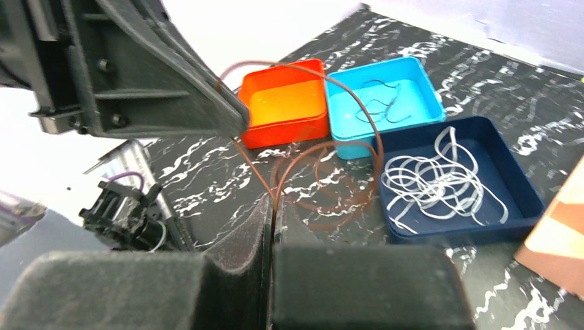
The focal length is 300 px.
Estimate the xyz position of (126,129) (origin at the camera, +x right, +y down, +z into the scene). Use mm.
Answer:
(-96, -22, 172)

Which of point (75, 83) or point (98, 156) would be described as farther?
point (98, 156)

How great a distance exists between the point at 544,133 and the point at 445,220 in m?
0.233

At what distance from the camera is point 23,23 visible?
139 mm

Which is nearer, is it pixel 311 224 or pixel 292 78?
pixel 311 224

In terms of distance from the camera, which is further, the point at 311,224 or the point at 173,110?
the point at 311,224

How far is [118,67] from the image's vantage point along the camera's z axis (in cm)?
16.3

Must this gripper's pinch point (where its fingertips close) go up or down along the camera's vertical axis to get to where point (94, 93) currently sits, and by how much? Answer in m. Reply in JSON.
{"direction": "up", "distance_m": 0.057}

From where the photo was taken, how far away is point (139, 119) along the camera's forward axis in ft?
0.571

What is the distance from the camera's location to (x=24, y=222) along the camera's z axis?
0.648 metres

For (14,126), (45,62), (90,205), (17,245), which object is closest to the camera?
(45,62)

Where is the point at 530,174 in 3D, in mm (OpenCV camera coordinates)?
(356, 9, 442)

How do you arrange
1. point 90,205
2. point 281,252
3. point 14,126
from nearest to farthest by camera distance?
point 281,252 → point 90,205 → point 14,126

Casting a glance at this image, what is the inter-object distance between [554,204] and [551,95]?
25.9 centimetres

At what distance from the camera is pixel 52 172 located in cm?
40.9

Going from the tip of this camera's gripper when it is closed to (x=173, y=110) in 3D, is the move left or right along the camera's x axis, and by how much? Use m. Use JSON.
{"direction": "left", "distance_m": 0.059}

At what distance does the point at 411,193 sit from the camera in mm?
463

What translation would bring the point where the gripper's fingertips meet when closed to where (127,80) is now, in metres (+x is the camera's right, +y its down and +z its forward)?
(-0.084, -0.067, 0.017)

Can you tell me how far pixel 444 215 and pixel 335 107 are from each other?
0.306 m

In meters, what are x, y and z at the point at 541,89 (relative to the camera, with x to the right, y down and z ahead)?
(0.446, -0.141, 0.529)

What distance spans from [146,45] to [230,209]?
0.415 metres

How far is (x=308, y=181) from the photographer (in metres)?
0.534

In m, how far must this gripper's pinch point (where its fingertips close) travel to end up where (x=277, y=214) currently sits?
0.035

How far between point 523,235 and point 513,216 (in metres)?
0.038

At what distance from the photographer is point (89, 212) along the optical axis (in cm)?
40.9

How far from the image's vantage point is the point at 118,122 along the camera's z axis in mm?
170

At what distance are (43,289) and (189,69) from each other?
148 mm
